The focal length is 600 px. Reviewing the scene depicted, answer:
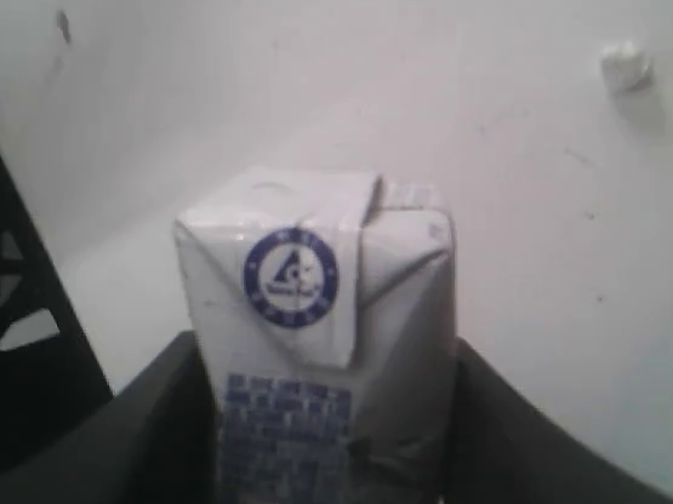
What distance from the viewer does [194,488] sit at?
105mm

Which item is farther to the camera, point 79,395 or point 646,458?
point 79,395

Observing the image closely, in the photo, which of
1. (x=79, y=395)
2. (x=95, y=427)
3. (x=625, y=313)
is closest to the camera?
(x=95, y=427)

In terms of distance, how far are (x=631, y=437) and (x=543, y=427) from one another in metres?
0.20

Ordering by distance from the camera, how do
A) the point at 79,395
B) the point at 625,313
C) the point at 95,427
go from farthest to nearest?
the point at 79,395, the point at 625,313, the point at 95,427

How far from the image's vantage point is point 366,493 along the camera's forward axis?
0.10m

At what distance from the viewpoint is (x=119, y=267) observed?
303 millimetres

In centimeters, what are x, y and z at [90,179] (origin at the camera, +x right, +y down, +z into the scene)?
(-12.7, -3.7, 30.6)

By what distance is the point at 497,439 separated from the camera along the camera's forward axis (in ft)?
0.28

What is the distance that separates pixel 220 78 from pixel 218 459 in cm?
23.3

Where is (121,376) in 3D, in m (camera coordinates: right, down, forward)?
(-0.108, 0.063, 0.302)

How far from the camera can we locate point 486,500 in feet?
0.27

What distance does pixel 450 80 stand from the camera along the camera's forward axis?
272mm

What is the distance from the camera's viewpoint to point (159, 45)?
29.9 centimetres

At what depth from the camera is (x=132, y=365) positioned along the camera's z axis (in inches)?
11.87

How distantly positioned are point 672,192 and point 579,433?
0.357 feet

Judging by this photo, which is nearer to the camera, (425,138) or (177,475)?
(177,475)

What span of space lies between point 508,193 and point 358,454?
7.76 inches

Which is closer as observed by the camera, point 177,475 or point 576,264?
point 177,475

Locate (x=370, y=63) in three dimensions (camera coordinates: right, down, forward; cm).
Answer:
(1.6, -8.8, 27.9)

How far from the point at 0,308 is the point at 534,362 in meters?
0.27

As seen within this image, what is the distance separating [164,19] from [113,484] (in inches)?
10.91

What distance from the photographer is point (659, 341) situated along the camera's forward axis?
10.10 inches
